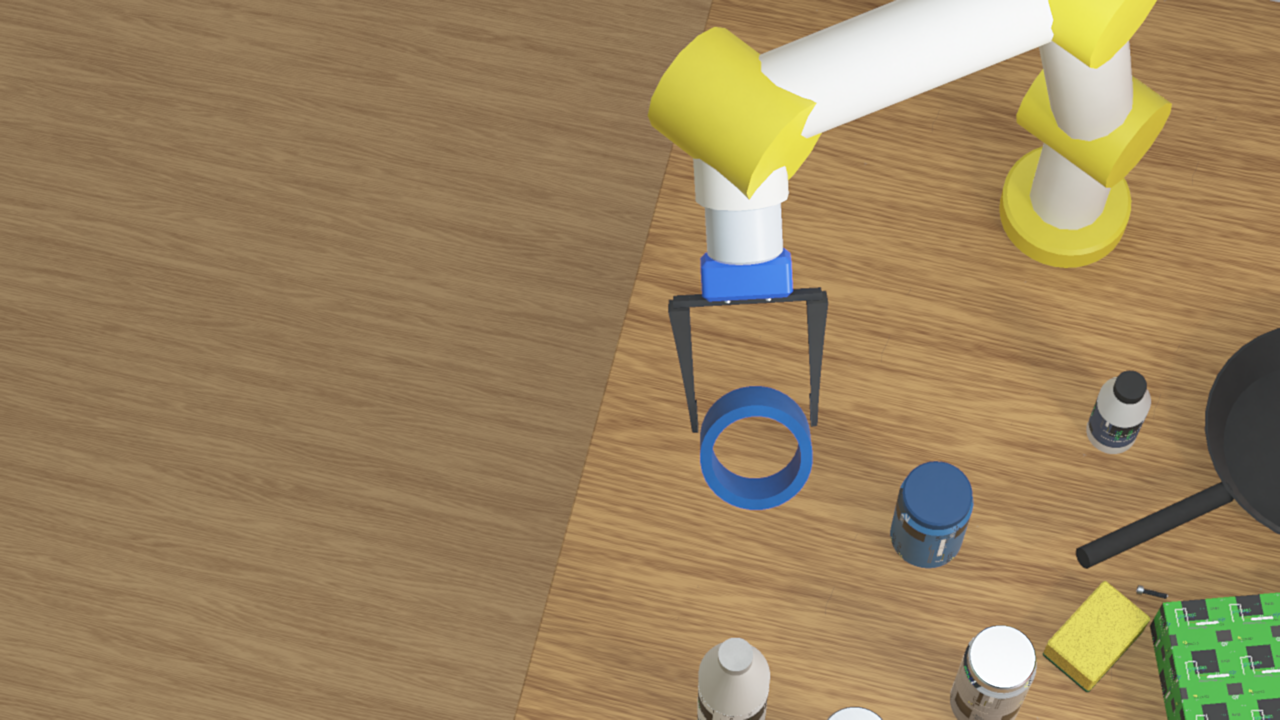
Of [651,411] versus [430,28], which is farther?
[430,28]

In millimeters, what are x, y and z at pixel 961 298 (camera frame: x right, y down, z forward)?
(326, -62, 2347)

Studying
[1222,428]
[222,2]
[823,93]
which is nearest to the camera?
[823,93]

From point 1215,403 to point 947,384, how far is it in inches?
10.25

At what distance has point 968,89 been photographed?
245.3 cm

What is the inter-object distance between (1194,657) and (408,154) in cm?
142.6

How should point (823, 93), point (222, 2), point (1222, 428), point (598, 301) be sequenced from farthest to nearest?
1. point (222, 2)
2. point (598, 301)
3. point (1222, 428)
4. point (823, 93)

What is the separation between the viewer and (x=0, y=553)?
2899 millimetres

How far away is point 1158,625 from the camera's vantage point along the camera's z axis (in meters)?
2.159

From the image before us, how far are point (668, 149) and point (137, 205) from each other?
720 mm

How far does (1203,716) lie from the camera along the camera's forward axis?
2087 mm

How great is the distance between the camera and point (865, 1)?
250.2 centimetres

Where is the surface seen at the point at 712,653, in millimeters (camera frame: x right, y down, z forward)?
(64, 258, 2035)

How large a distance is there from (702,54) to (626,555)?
0.581 metres

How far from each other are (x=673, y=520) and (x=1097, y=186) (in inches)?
20.82

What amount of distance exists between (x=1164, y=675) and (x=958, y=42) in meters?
0.674

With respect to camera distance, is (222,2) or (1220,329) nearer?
(1220,329)

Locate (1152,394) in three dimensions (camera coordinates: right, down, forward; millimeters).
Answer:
(510, 34, 2298)

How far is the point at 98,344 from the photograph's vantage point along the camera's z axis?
118.99 inches

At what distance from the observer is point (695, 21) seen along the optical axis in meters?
3.225

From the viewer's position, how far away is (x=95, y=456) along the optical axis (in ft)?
9.692

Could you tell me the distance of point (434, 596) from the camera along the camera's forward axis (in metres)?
2.867
